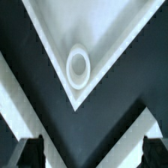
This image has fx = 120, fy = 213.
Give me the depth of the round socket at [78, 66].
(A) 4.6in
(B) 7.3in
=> B
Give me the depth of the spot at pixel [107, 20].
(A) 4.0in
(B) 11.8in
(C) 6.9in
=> C
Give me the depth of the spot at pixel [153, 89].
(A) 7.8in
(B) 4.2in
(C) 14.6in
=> A
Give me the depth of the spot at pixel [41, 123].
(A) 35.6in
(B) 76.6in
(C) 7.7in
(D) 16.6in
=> C
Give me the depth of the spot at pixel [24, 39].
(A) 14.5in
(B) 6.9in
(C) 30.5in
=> B
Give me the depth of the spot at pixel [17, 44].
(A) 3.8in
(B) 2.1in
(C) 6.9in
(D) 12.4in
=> C
